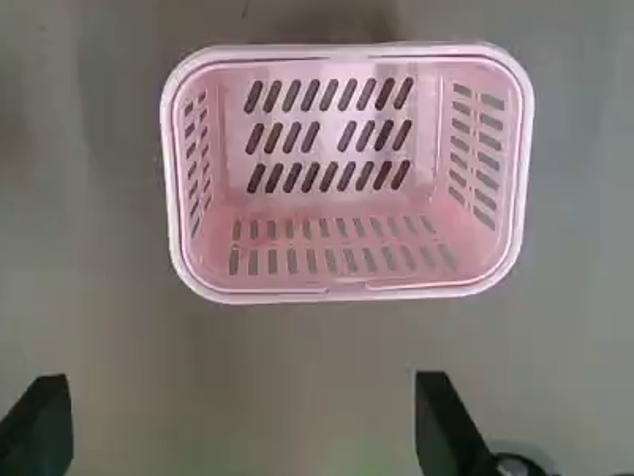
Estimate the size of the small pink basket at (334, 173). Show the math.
Physical size ≈ 27.4 cm
Edge pixels: (167, 175), (527, 171)
Size in the image = √((527 - 167)² + (175 - 171)²) = 360 px
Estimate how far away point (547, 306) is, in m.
0.660
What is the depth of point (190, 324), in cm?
65.8
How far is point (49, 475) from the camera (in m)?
0.128
